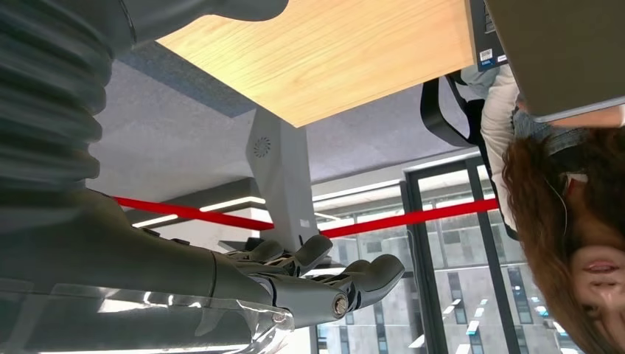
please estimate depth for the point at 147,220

The distance from the camera to the point at 147,220 is 389.6 centimeters.

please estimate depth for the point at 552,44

The distance from the camera to the point at 552,44 is 18.7 centimeters.

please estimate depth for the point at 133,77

The distance from the camera to the point at 133,77 is 171.2 centimeters.

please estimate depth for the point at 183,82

The distance from the camera to the point at 183,82 is 178.1 centimeters.

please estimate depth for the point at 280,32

The distance from the camera to the point at 280,32 is 42.0 centimeters.

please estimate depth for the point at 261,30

The distance from the camera to the point at 261,30 is 41.1 centimeters.

